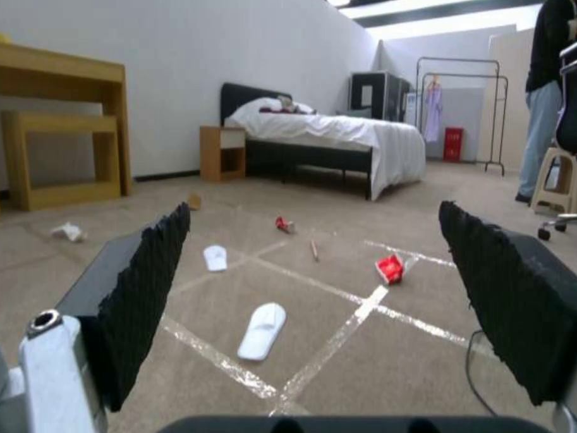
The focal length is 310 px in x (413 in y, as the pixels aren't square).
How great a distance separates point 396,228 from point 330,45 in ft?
14.406

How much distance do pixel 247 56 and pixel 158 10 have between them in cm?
124.8

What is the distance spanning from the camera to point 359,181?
359.6 centimetres

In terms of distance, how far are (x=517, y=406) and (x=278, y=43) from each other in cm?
444.3

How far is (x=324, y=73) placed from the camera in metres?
5.614

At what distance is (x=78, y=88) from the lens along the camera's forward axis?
2.381 metres

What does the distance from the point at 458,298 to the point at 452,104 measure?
6.011 meters

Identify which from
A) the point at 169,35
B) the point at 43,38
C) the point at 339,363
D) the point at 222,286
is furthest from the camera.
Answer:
the point at 169,35

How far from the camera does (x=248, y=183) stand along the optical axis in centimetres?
326.7

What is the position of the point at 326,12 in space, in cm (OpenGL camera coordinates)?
(67.3, 271.9, -544.9)

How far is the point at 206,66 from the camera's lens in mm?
3569

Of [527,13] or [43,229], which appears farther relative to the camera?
[527,13]

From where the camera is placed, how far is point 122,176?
2.525m

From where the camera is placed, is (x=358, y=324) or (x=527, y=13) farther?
(x=527, y=13)

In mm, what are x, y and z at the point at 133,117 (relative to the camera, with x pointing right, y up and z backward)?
(-1489, 709, -2944)

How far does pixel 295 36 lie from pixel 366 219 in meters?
3.422

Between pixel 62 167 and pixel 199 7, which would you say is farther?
pixel 199 7

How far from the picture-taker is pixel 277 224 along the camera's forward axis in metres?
1.911

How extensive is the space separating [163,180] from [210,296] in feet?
7.707

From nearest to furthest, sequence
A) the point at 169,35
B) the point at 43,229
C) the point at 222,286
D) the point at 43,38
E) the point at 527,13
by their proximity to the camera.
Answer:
1. the point at 222,286
2. the point at 43,229
3. the point at 43,38
4. the point at 169,35
5. the point at 527,13

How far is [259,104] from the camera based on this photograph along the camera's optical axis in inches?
144.12

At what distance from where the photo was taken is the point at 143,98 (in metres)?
3.013

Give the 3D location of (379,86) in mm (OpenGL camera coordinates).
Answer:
(1767, 1890, -5949)
